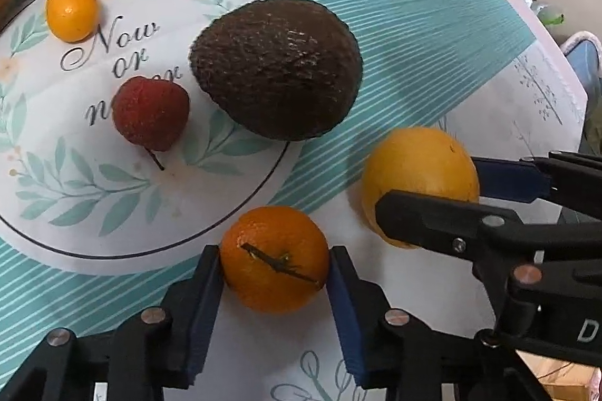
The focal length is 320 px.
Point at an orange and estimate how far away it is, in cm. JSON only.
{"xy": [282, 236], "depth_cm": 10.9}
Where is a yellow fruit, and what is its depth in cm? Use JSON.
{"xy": [419, 160], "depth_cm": 11.4}
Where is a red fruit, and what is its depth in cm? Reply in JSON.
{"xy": [150, 110], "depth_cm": 11.6}
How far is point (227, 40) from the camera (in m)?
0.114
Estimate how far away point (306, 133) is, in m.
0.127
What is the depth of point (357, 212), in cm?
15.2
